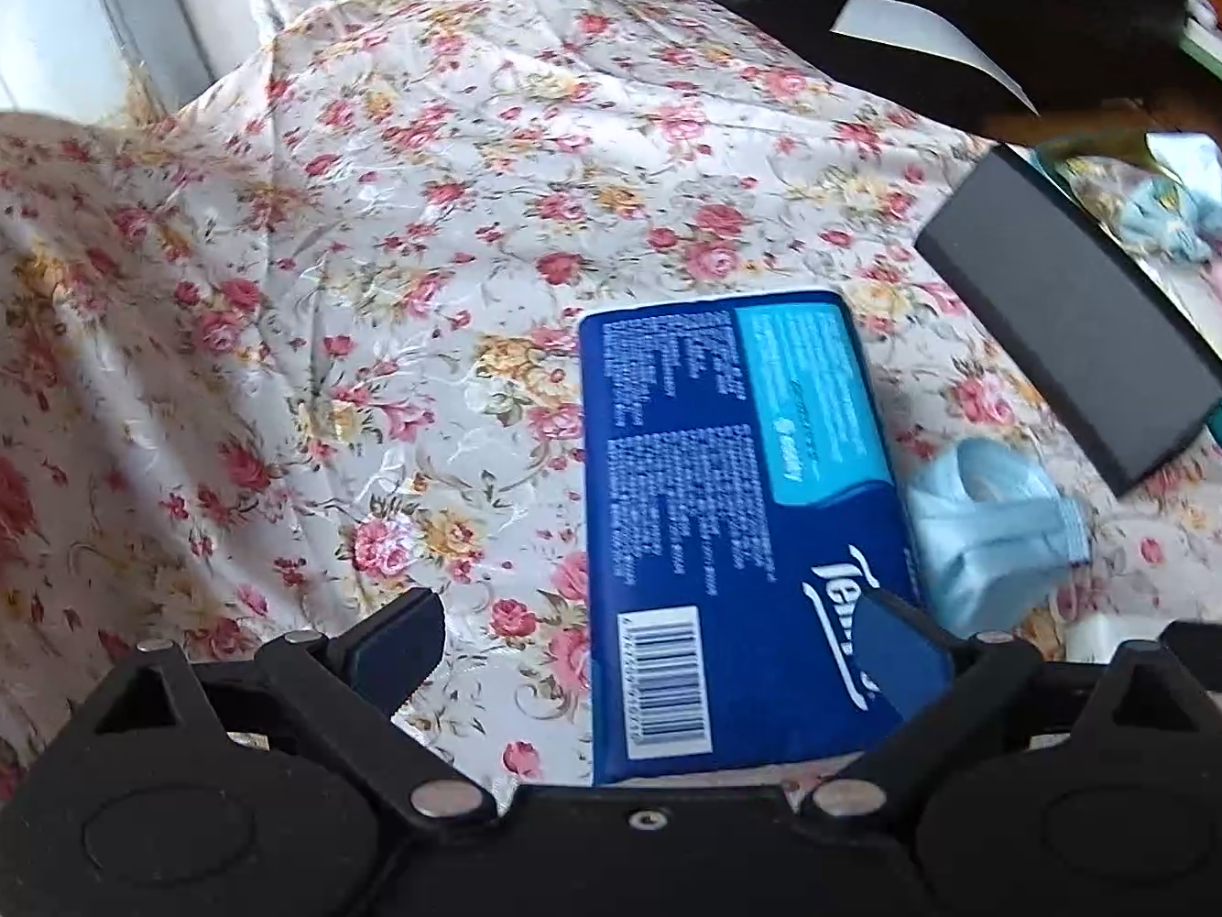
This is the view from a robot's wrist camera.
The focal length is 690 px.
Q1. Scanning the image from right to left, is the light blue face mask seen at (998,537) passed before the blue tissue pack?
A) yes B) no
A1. A)

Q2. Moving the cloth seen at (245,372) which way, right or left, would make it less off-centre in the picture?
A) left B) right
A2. B)

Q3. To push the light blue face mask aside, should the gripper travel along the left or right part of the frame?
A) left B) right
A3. B)

